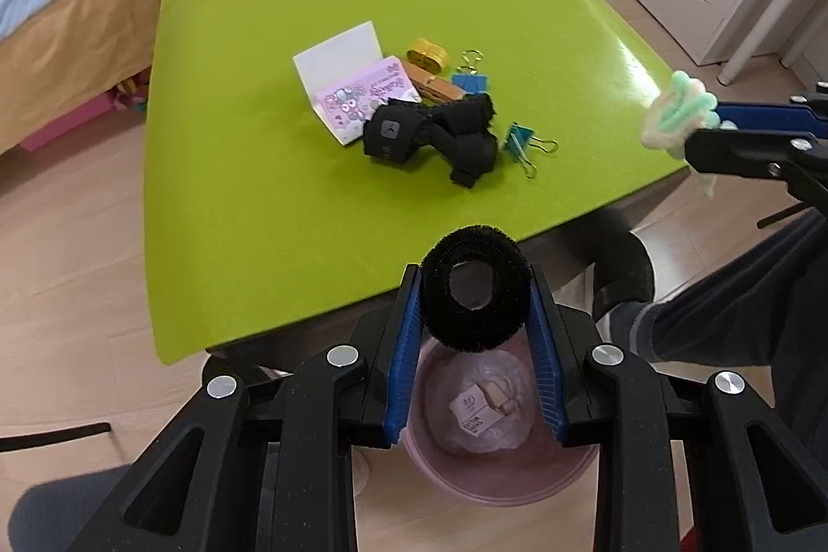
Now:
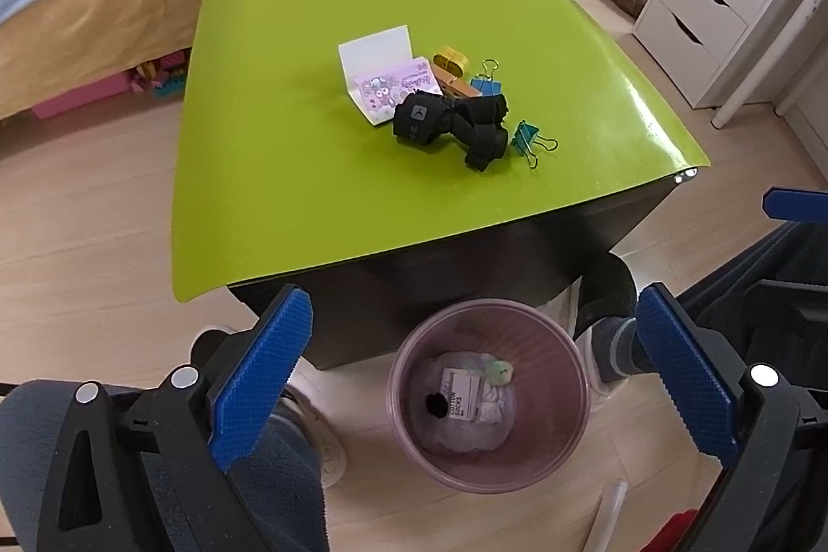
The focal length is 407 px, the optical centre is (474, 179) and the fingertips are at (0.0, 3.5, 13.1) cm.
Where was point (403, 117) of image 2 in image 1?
[373, 136]
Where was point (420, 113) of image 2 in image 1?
[392, 130]
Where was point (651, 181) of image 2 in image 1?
[664, 176]
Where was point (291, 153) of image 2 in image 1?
[256, 188]
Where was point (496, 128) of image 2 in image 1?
[482, 137]
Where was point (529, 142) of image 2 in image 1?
[524, 147]
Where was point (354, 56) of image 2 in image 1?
[314, 66]
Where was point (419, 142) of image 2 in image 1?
[396, 160]
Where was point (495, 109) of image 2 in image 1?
[480, 114]
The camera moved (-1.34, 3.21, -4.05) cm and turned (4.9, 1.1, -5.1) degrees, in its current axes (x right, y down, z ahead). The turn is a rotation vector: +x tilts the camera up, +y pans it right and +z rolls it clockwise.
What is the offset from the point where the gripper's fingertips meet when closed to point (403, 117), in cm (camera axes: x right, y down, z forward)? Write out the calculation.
Match in image 1: (373, 136)
Lens distortion: small
Corrected for the turn = (373, 136) rotated by (-4.9, -1.1, 5.1) degrees = (368, 162)
Disparity in y = 162 - 117 = 45 px
Pixels from centre = 162 - 179 = -17 px
Depth = (focal length × move down - pixels from centre × move ahead) / disparity = (407 × 3.21 - (-17) × (-4.05)) / 45 = (1306.47 - 68.85) / 45 = 1237.62 / 45 = 27.5 cm
Right of the camera = (x - centre x) × depth / focal length = (403 - 474) × 27.5 / 407 = -4.8 cm
Down from the camera = (y - centre y) × depth / focal length = (117 - 179) × 27.5 / 407 = -4.2 cm
Offset = (right, down, depth) - fingertips = (-4.8, -4.2, 27.5) - (0.0, 3.5, 13.1) = (-4.8, -7.7, 14.4) cm
If I closed now, would that point be between the fingertips? no
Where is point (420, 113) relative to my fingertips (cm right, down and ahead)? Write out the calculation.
Match in image 1: (392, 130)
Lens distortion: small
Corrected for the turn = (392, 130) rotated by (-4.9, -1.1, 5.1) degrees = (388, 157)
Disparity in y = 157 - 113 = 44 px
Pixels from centre = 157 - 179 = -22 px
Depth = (focal length × move down - pixels from centre × move ahead) / disparity = (407 × 3.21 - (-22) × (-4.05)) / 44 = (1306.47 - 89.1) / 44 = 1217.37 / 44 = 27.7 cm
Right of the camera = (x - centre x) × depth / focal length = (420 - 474) × 27.7 / 407 = -3.7 cm
Down from the camera = (y - centre y) × depth / focal length = (113 - 179) × 27.7 / 407 = -4.5 cm
Offset = (right, down, depth) - fingertips = (-3.7, -4.5, 27.7) - (0.0, 3.5, 13.1) = (-3.7, -8.0, 14.6) cm
If I closed now, would that point be between the fingertips? no
